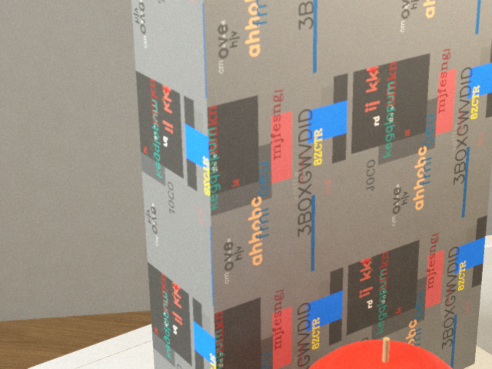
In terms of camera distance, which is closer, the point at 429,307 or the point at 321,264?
the point at 321,264

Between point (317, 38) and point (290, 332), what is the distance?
0.132 meters

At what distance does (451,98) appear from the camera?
1.563 feet

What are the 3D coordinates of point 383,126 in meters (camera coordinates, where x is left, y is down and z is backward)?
(-0.059, -0.025, -0.458)

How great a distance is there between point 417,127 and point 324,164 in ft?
0.170

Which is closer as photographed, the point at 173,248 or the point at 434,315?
the point at 173,248

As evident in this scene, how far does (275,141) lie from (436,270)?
5.13 inches

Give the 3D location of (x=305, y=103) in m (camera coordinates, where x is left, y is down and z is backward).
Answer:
(-0.024, -0.033, -0.428)

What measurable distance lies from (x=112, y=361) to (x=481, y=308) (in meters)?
0.261

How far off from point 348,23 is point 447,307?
17.0cm

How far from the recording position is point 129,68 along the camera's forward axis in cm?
297.3

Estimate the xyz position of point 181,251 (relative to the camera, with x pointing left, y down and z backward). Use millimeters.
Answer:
(27, 28, -449)

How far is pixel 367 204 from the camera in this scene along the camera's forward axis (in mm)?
468

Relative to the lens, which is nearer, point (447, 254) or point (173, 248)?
point (173, 248)

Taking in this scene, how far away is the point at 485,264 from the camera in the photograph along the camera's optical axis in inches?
26.80

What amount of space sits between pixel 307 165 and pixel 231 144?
4.2 centimetres

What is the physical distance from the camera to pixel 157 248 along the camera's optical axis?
1.536 ft

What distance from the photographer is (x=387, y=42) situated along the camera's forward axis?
44.3 cm

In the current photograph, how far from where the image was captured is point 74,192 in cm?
310.7

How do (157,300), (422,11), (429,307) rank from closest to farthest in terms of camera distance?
(422,11), (157,300), (429,307)

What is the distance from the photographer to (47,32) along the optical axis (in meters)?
2.905

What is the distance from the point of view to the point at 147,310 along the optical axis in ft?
10.811

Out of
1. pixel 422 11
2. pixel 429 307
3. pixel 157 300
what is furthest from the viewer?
pixel 429 307
